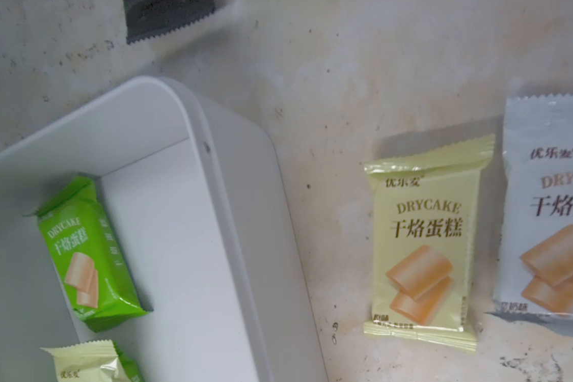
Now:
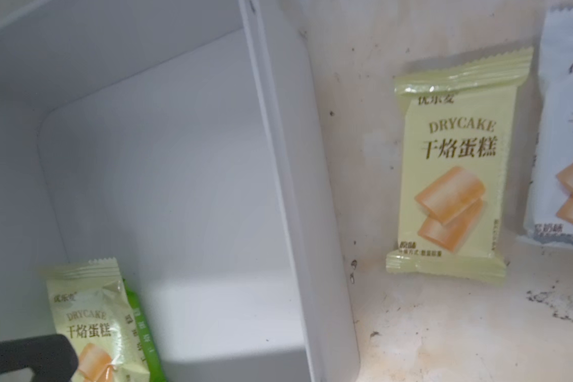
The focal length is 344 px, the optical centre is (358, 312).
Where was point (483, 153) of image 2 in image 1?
[449, 233]
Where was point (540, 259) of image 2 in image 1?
[512, 327]
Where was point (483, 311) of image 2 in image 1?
[459, 374]
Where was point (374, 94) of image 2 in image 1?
[347, 169]
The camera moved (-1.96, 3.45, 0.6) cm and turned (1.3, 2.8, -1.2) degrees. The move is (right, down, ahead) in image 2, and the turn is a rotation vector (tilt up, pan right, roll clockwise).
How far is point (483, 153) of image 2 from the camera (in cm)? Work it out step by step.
Match in image 1: (449, 233)
Lens distortion: small, but non-square pixels can throw off triangulation
Estimated depth ≈ 14.3 cm
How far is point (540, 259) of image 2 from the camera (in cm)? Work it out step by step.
Match in image 1: (512, 327)
Lens distortion: small
Without the rotation = (512, 327) rotated by (-1.3, -2.8, 1.2) degrees = (492, 337)
Shift in y = 337 - 259 = 78 px
Pixels from centre = 337 - 312 = 25 px
Depth = (focal length × move down - pixels from centre × move ahead) / shift = (344 × 3.45 - 25 × 0.6) / 78 = (1186.8 - 15) / 78 = 1171.8 / 78 = 15.0 cm
